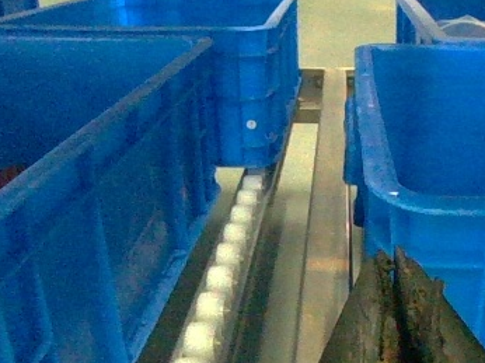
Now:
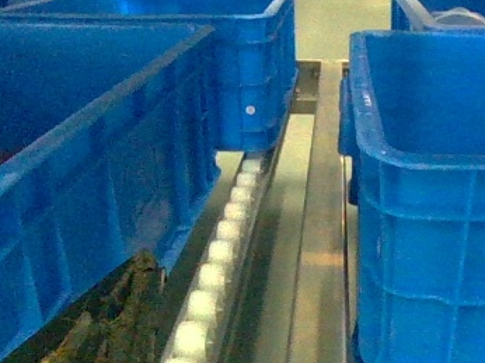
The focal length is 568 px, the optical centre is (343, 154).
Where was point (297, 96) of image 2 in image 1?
[300, 104]
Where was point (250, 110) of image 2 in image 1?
[251, 124]
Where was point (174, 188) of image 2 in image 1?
[171, 212]
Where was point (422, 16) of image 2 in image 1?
[429, 25]
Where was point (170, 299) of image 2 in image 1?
[165, 332]
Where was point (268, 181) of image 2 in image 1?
[270, 198]
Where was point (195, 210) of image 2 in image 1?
[193, 234]
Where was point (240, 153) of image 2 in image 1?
[241, 169]
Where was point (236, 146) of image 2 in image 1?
[236, 162]
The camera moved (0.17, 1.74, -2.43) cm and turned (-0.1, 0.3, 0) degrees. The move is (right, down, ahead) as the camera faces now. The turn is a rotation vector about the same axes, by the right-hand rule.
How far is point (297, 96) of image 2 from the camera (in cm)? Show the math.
Same point in image 1: (300, 104)
Lens distortion: small
With the camera's turn undone = (300, 104) rotated by (0.1, -0.3, 0) degrees = (297, 103)
Shift in y = 103 - 96 = 7 px, too small to triangulate
Depth: about 105.8 cm
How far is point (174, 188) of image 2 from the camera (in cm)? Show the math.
Same point in image 1: (171, 212)
Lens distortion: small
With the camera's turn undone = (171, 212) rotated by (0.1, -0.3, 0) degrees = (168, 211)
Shift in y = 211 - 188 = 23 px
Pixels from centre = 211 - 154 = 57 px
Depth = (focal length * move down - pixels from centre * move ahead) / shift = (568 * 1.74 - 57 * (-2.43)) / 23 = (988.32 - (-138.51)) / 23 = 1126.83 / 23 = 49.0 cm
